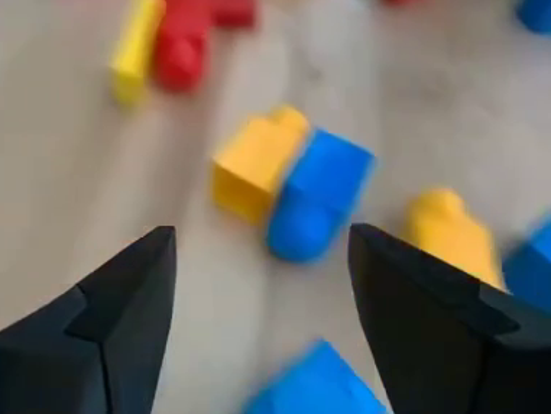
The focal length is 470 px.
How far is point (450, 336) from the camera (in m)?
0.067
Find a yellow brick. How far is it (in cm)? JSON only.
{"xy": [446, 232], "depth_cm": 19.7}
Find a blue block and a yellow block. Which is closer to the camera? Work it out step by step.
Blue block: at (320, 191), depth: about 20.6 cm
Yellow block: at (136, 39), depth: about 26.4 cm
Depths: 20.6 < 26.4
Answer: blue block
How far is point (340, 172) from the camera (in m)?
0.212
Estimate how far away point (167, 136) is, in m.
0.260
